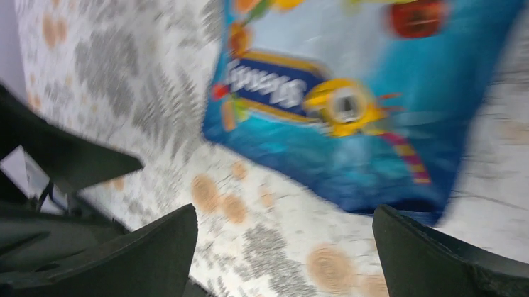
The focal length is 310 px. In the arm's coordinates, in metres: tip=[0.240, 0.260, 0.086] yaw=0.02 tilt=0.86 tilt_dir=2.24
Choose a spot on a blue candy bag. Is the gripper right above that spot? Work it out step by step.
Blue candy bag: pixel (351, 79)
Going straight down, the gripper lands at: (336, 185)
Error right in the image ≈ 0.014 m
Error up in the image ≈ 0.063 m
Image right, in the arm's axes = (cos(yaw), sin(yaw)) = (cos(0.02), sin(0.02)) = (1.000, 0.020)
Image up, in the arm's axes = (-sin(yaw), cos(yaw)) = (-0.020, 1.000)
Move = error right × image right + error up × image up = 0.014 × (1.000, 0.020) + 0.063 × (-0.020, 1.000) = (0.013, 0.063) m
Goal = tip + move = (0.240, 0.260) + (0.013, 0.063) = (0.253, 0.323) m
Length of the move = √(0.013² + 0.063²) = 0.064 m
Lined up (within 0.02 m)? 0.064 ≥ 0.02, so no
